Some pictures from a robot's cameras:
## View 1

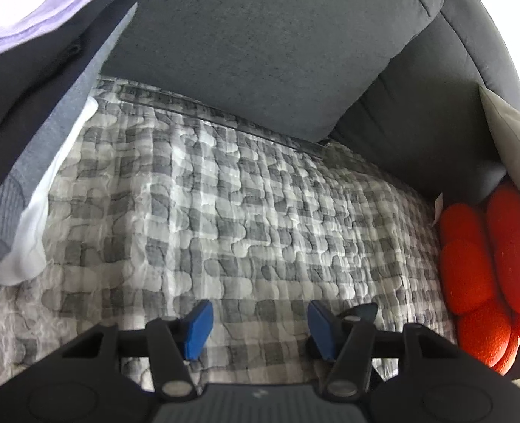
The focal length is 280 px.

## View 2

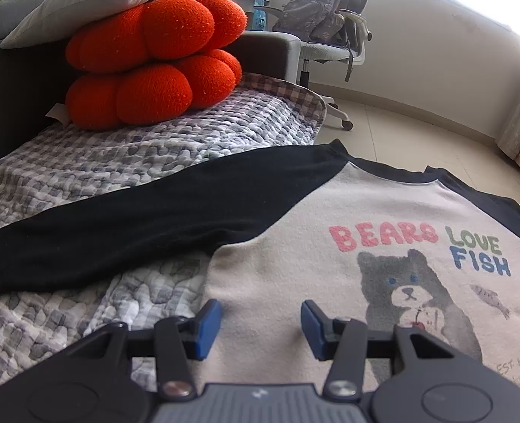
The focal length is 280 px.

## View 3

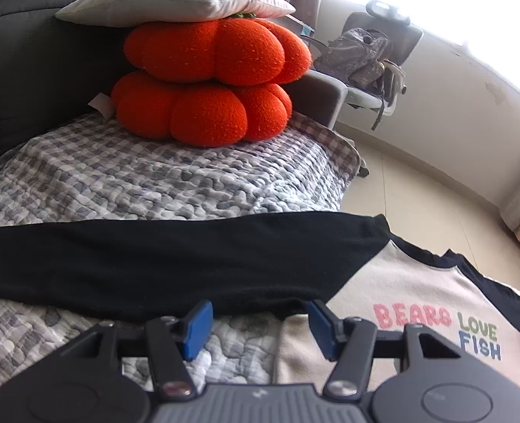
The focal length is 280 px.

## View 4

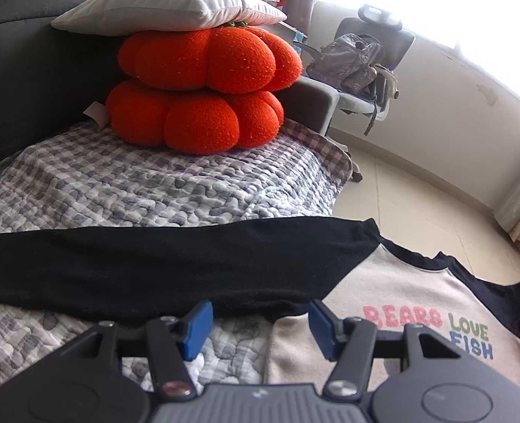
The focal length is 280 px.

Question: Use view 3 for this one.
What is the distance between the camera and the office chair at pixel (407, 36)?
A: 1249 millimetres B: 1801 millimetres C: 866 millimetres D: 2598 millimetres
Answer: A: 1249 millimetres

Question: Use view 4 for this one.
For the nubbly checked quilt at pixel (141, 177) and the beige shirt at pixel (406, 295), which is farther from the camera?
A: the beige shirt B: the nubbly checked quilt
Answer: B: the nubbly checked quilt

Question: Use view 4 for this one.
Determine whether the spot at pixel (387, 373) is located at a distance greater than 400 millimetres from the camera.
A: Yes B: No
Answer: B: No

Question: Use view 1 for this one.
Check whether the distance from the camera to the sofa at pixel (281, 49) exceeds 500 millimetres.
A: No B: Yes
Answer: A: No

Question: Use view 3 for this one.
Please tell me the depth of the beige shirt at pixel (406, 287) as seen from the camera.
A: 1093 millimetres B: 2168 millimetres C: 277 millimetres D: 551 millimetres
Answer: C: 277 millimetres

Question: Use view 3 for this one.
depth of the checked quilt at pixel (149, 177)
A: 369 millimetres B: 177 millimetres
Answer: A: 369 millimetres

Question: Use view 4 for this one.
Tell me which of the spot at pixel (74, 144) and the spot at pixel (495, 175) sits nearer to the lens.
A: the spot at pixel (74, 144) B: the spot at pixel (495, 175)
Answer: A: the spot at pixel (74, 144)

